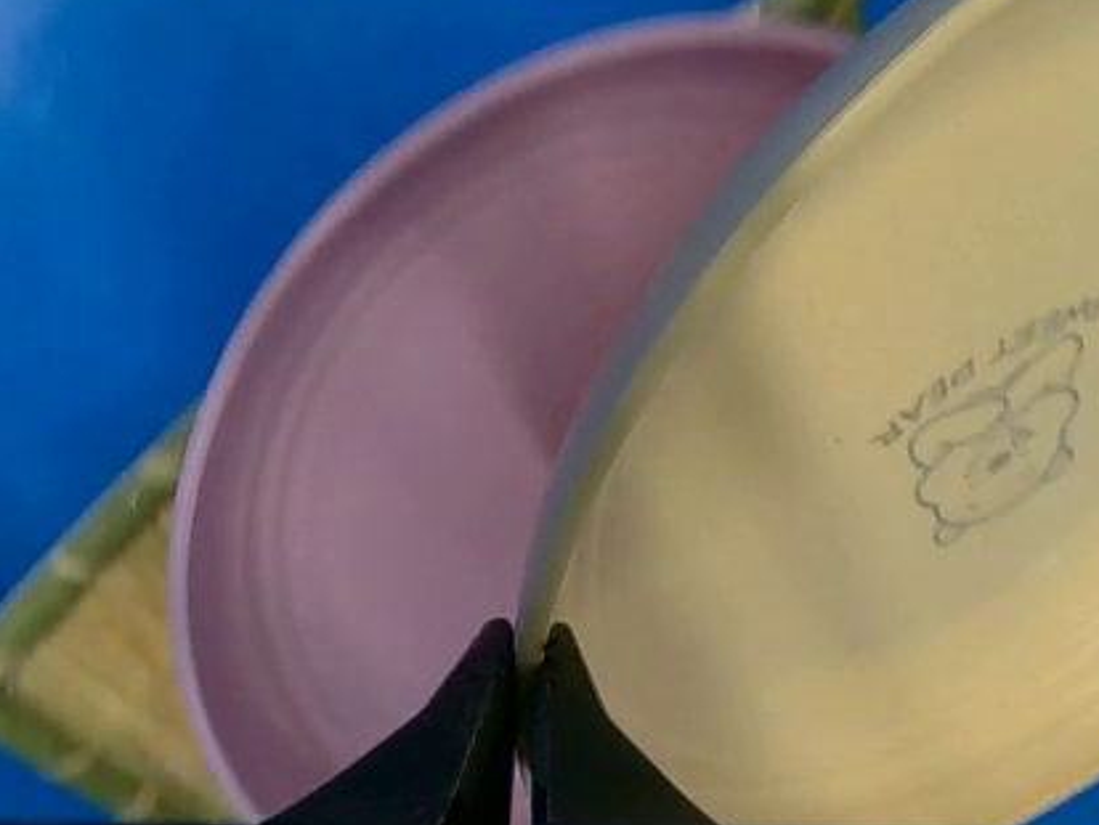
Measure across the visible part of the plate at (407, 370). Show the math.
Actual size: about 14.3 cm
Opposite edges: (207, 752), (638, 24)
Size in pixels = sqrt((638 - 207)^2 + (752 - 24)^2) = 846 px
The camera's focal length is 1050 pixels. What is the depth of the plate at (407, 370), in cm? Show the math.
Distance from the camera = focal length * actual size / size in pixels = 1050 * 14.3 / 846 = 17.7 cm
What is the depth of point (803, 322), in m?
0.128
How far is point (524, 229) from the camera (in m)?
0.182
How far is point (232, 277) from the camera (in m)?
0.188
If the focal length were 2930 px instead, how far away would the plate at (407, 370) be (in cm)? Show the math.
Distance from the camera = focal length * actual size / size in pixels = 2930 * 14.3 / 846 = 49.5 cm
